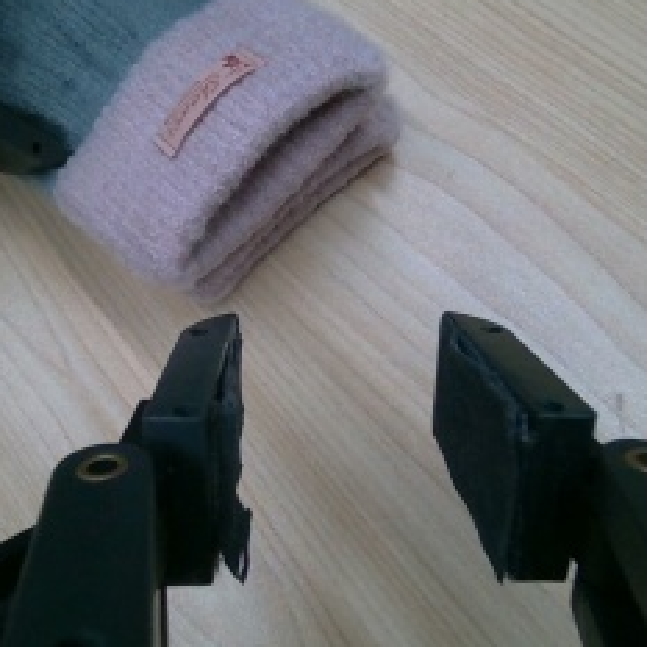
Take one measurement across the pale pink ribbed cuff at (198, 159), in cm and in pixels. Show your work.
Real span ~ 8.0 cm
Endpoints: (107, 242), (344, 28)
Span in pixels = sqrt((344 - 107)**2 + (242 - 28)**2) = 319 px
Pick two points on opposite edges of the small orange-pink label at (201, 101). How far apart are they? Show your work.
Real span ~ 3.1 cm
Endpoints: (159, 145), (248, 53)
Span in pixels = sqrt((248 - 159)**2 + (145 - 53)**2) = 128 px
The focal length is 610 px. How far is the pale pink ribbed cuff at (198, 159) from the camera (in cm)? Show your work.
Depth = focal length * real span / span in pixels = 610 * 8.0 / 319 = 15.3 cm
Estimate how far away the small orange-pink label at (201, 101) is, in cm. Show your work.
Depth = focal length * real span / span in pixels = 610 * 3.1 / 128 = 14.8 cm
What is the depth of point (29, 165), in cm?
17.2
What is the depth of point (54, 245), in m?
0.178
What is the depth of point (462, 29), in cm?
18.9
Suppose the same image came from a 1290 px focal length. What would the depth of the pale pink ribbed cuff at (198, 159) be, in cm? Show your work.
Depth = focal length * real span / span in pixels = 1290 * 8.0 / 319 = 32.4 cm
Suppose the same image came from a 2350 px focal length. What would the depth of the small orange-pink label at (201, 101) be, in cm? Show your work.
Depth = focal length * real span / span in pixels = 2350 * 3.1 / 128 = 56.9 cm
